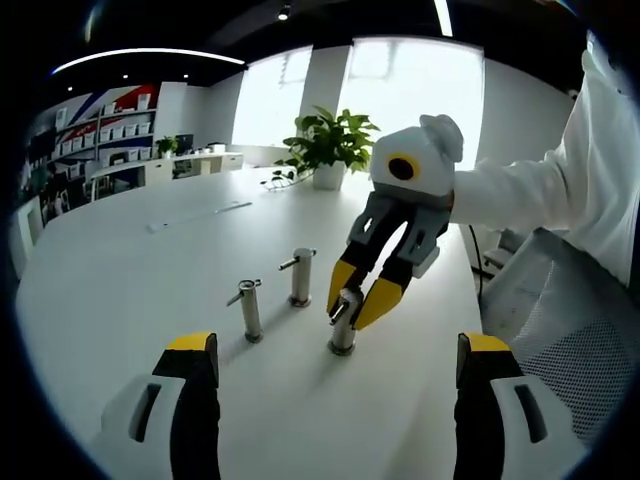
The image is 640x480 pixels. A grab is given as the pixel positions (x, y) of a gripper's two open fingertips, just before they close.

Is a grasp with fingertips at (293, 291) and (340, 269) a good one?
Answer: No

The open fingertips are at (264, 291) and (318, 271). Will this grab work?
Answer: Yes

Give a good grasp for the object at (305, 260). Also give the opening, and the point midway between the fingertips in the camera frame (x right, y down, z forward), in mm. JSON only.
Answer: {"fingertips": [[281, 275], [316, 284]], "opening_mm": 39, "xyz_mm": [-37, 38, 219]}

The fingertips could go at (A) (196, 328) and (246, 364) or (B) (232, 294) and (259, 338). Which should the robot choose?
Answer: B

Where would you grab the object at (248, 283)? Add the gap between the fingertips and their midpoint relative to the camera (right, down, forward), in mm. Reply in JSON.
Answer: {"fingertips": [[227, 300], [276, 323]], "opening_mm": 53, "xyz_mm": [-72, 58, 166]}

